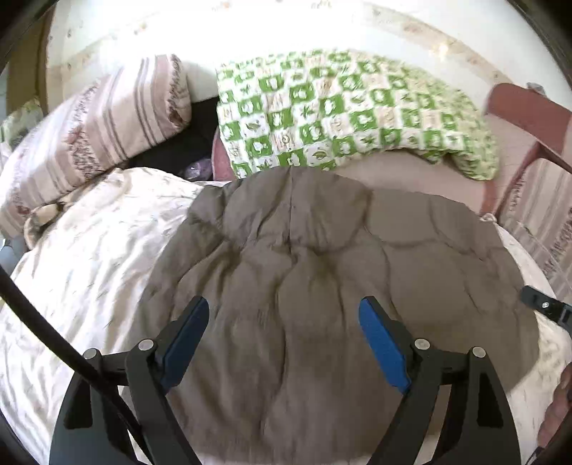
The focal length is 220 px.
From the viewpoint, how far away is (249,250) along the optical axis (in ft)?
0.672

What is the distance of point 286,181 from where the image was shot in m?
0.240

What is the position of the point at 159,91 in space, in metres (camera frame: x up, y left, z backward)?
(0.299, 0.253, -0.316)

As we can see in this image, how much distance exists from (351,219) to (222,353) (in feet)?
0.548

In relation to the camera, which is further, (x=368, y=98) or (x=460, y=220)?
(x=368, y=98)

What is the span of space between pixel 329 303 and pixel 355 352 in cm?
4.6

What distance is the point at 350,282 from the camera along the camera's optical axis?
18.1 cm

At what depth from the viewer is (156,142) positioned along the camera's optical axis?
0.404m

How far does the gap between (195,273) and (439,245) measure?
26.7 cm

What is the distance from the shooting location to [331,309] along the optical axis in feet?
0.549

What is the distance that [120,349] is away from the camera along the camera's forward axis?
0.183 metres

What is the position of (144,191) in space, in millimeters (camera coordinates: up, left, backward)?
(105, 307, -403)

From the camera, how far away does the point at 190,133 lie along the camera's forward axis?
447 millimetres

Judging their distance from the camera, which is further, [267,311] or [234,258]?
[234,258]

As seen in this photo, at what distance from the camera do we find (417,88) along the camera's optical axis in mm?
289

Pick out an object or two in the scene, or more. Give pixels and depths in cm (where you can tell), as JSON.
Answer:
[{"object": "folded quilted coat", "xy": [322, 286], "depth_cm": 17.8}, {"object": "bed", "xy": [89, 268]}]

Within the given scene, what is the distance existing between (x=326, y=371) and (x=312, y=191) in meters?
0.170

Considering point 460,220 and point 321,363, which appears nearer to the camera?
point 321,363
